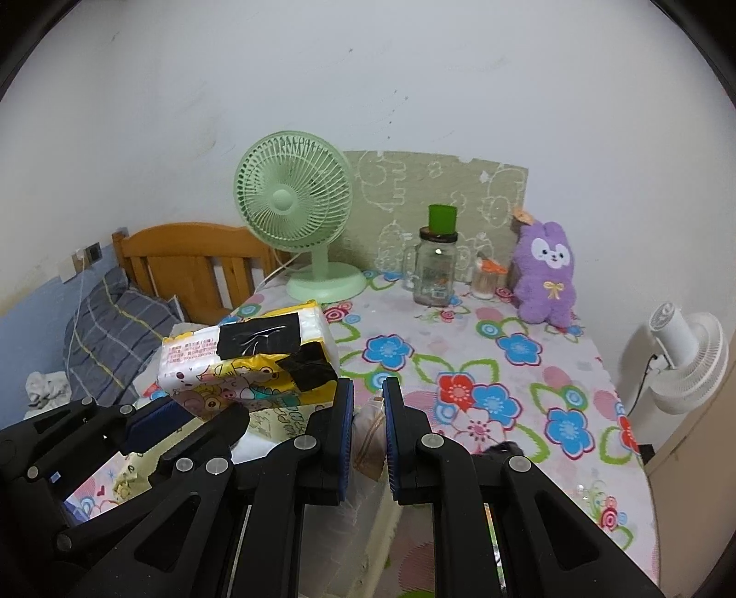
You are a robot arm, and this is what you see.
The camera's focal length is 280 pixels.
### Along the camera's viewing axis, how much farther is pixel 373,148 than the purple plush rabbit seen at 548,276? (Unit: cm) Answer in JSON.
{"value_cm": 8.9}

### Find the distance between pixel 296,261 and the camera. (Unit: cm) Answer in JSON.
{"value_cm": 73.9}

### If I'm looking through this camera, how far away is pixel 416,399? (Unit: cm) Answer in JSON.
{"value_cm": 34.2}

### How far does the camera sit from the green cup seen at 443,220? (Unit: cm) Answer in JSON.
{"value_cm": 46.3}

